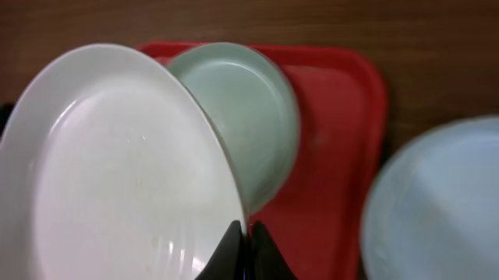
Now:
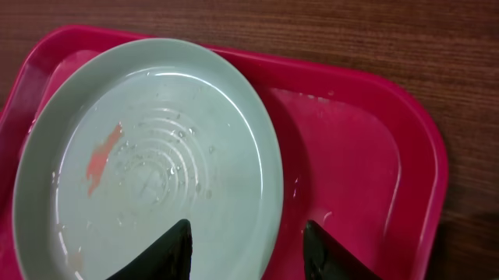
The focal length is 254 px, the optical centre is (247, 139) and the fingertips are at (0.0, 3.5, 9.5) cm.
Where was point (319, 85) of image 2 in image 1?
[313, 59]
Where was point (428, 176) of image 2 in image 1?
[376, 103]
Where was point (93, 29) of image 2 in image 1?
[164, 42]
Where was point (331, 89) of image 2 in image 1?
[320, 61]
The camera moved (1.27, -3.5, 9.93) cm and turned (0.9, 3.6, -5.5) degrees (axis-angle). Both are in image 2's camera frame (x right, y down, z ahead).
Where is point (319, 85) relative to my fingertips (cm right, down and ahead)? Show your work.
Match in image 1: (313, 59)
Lens distortion: small, but the parallax is too slight for a reliable depth
Depth by eye ≈ 14.4 cm
Right of the camera = (x - centre x) * depth / focal length = (319 - 247) * 14.4 / 254 = 4.1 cm
Down from the camera = (y - centre y) * depth / focal length = (85 - 139) * 14.4 / 254 = -3.1 cm
From the fingertips = (right, down, depth) - fingertips = (4.1, -3.1, 14.4) - (0.0, 3.5, 9.5) = (4.1, -6.6, 4.9) cm
Would the fingertips close on that exact spot? no
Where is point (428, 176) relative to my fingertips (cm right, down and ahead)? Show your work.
Match in image 1: (376, 103)
Lens distortion: small
Without the rotation = (376, 103) rotated by (-0.9, -3.6, 5.5) degrees = (359, 119)
Parallax in x = 359 - 428 = -69 px
Pixels from centre = 359 - 247 = 112 px
Depth = (focal length * move right - pixels from centre * move ahead) / parallax = (254 * 1.27 - 112 * 9.93) / (-69) = (322.58 - 1112.16) / (-69) = -789.58 / (-69) = 11.4 cm
Right of the camera = (x - centre x) * depth / focal length = (428 - 247) * 11.4 / 254 = 8.1 cm
Down from the camera = (y - centre y) * depth / focal length = (176 - 139) * 11.4 / 254 = 1.7 cm
From the fingertips = (right, down, depth) - fingertips = (8.1, 1.7, 11.4) - (0.0, 3.5, 9.5) = (8.1, -1.8, 1.9) cm
Would the fingertips close on that exact spot? no
